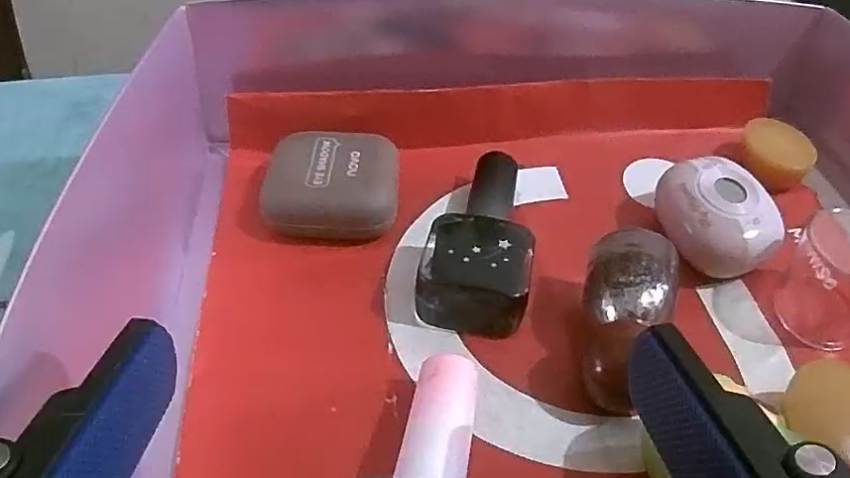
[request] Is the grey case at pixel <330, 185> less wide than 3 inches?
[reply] yep
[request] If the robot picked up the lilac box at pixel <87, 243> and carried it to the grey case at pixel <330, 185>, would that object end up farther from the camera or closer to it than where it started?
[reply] farther
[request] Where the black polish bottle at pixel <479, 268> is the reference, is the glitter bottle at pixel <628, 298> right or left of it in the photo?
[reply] right
